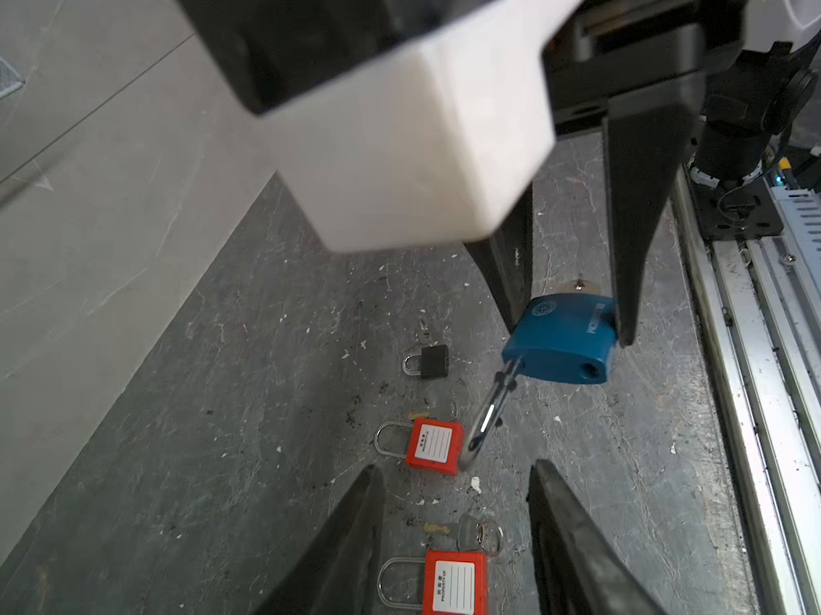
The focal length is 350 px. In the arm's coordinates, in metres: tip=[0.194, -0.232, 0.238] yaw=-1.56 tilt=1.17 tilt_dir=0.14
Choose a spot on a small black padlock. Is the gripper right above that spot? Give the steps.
Small black padlock: pixel (433, 362)
Spot straight below the gripper: (539, 553)
Error right in the image ≈ -0.085 m
Error up in the image ≈ 0.157 m
Image right, in the arm's axes = (cos(yaw), sin(yaw)) = (cos(-1.56), sin(-1.56)) = (0.011, -1.000)
Image up, in the arm's axes = (-sin(yaw), cos(yaw)) = (1.000, 0.011)
Move = error right * image right + error up * image up = -0.085 * (0.011, -1.000) + 0.157 * (1.000, 0.011) = (0.156, 0.087) m
Target = tip + move = (0.194, -0.232) + (0.156, 0.087) = (0.350, -0.145) m
Length of the move = sqrt(0.156^2 + 0.087^2) = 0.179 m
Lined up (within 0.02 m)? 0.179 >= 0.02, so no
